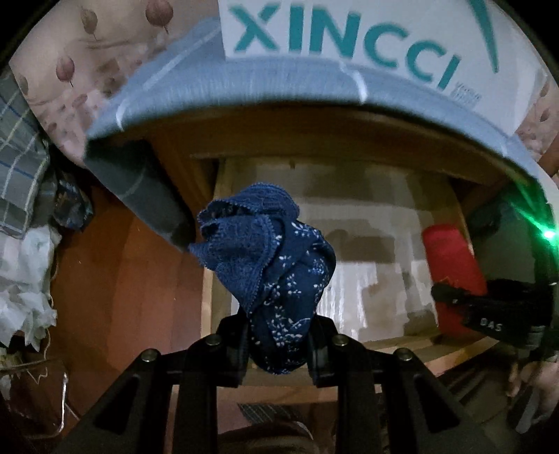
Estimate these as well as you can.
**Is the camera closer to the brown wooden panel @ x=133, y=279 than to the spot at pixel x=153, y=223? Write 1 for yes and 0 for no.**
0

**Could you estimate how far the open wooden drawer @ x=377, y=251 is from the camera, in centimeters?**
28.7 cm.

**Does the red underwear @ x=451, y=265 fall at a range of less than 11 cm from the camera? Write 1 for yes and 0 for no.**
0

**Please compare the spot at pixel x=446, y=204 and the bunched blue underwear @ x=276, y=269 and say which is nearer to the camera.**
The bunched blue underwear @ x=276, y=269.

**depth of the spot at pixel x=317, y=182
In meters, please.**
0.328 m.

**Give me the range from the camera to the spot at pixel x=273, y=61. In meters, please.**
0.087 m.

